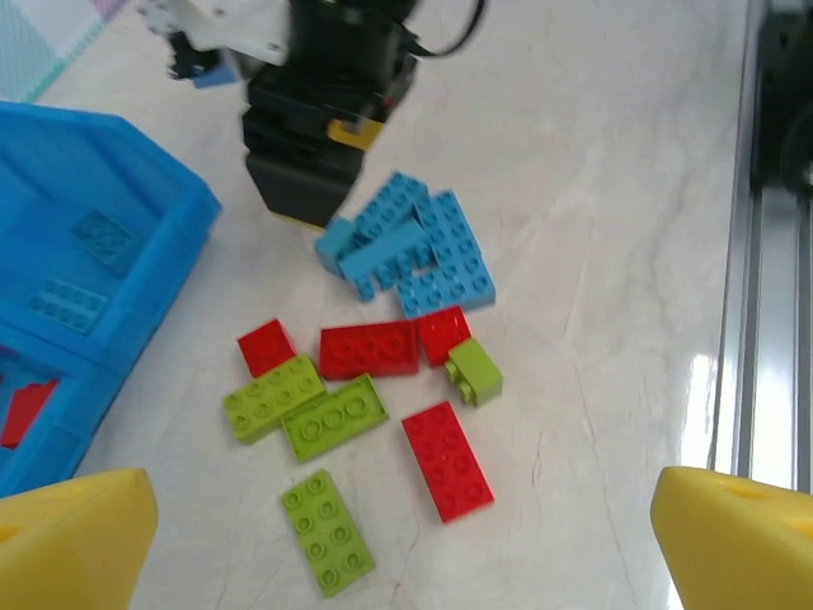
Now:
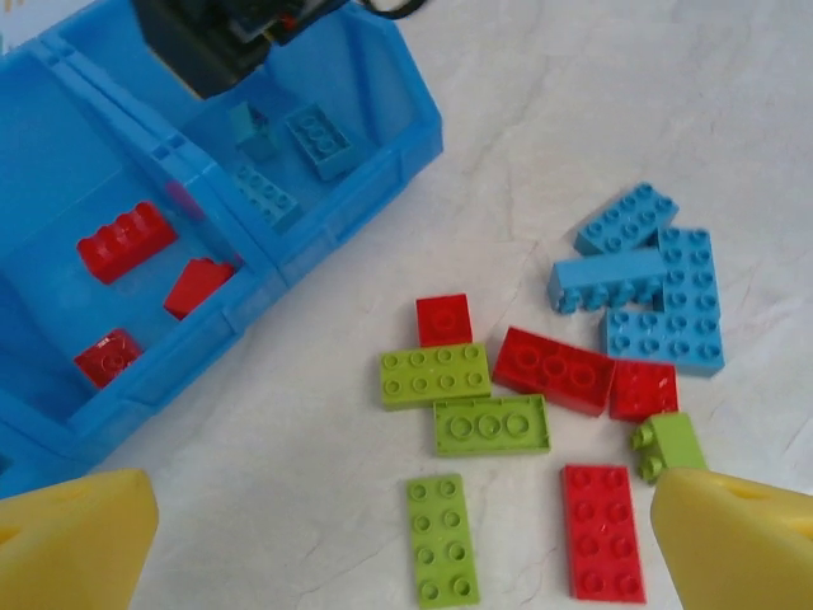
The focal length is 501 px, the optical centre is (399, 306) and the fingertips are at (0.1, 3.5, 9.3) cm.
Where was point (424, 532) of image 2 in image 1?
[308, 531]
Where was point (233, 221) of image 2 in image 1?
[34, 340]
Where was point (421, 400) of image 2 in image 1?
[268, 423]
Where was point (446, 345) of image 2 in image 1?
[274, 367]
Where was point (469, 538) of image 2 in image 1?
[350, 518]
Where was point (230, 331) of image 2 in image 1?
[74, 439]
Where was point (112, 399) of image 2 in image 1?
out of view
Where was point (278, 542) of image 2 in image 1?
[190, 604]
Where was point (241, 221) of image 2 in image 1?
[42, 337]
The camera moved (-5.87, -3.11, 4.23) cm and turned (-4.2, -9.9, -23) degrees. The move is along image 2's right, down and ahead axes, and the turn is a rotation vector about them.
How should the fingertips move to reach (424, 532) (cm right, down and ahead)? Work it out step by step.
Match in image 1: (308, 531)
Lens distortion: small
Without the rotation = (308, 531) rotated by (4.2, 9.9, 23) degrees = (326, 450)
Parallax in x = 326 − 424 = -98 px
Pixels from centre = 326 − 399 = -73 px
Depth = (focal length × move right − pixels from centre × move ahead) ÷ parallax = (501 × (-5.87) − (-73) × 4.23) ÷ (-98) = (-2940.87 − (-308.79)) ÷ (-98) = -2632.08 ÷ (-98) = 26.9 cm
Right of the camera = (x − centre x) × depth ÷ focal length = (424 − 399) × 26.9 ÷ 501 = 1.3 cm
Down from the camera = (y − centre y) × depth ÷ focal length = (532 − 306) × 26.9 ÷ 501 = 12.1 cm
From the fingertips = (right, down, depth) − fingertips = (1.3, 12.1, 26.9) − (0.1, 3.5, 9.3) = (1.2, 8.6, 17.6) cm
Would the fingertips close on that exact spot? no
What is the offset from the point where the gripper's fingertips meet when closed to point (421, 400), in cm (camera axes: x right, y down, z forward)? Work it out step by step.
Match in image 1: (268, 423)
Lens distortion: small
Without the rotation = (268, 423) rotated by (4.2, 9.9, 23) degrees = (330, 342)
Parallax in x = 330 − 421 = -91 px
Pixels from centre = 330 − 399 = -69 px
Depth = (focal length × move right − pixels from centre × move ahead) ÷ parallax = (501 × (-5.87) − (-69) × 4.23) ÷ (-91) = (-2940.87 − (-291.87)) ÷ (-91) = -2649 ÷ (-91) = 29.1 cm
Right of the camera = (x − centre x) × depth ÷ focal length = (421 − 399) × 29.1 ÷ 501 = 1.3 cm
Down from the camera = (y − centre y) × depth ÷ focal length = (400 − 306) × 29.1 ÷ 501 = 5.5 cm
From the fingertips = (right, down, depth) − fingertips = (1.3, 5.5, 29.1) − (0.1, 3.5, 9.3) = (1.2, 2.0, 19.8) cm
Would the fingertips close on that exact spot? no
